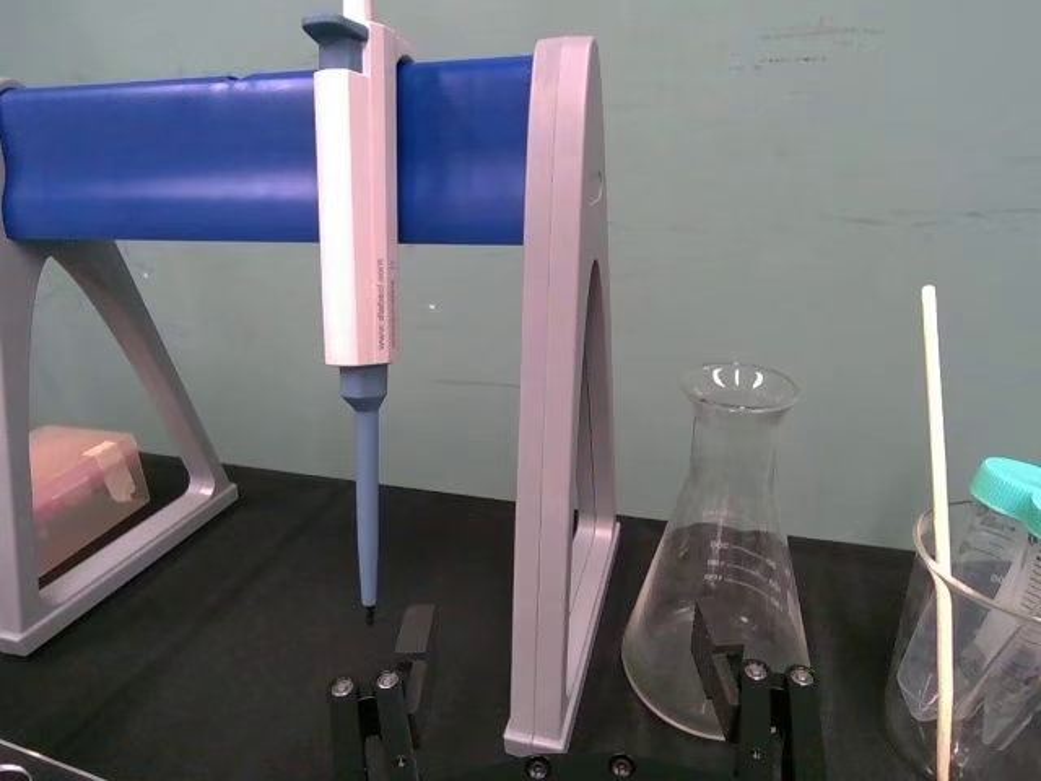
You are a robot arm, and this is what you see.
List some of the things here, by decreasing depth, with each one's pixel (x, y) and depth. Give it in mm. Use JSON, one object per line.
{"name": "pink plastic box", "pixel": [85, 482], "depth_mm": 415}
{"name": "glass beaker", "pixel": [723, 539], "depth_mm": 247}
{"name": "glass beaker", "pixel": [997, 550], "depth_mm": 238}
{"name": "blue pipette stand", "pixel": [503, 152], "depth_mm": 233}
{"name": "glass beaker", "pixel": [996, 646], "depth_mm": 217}

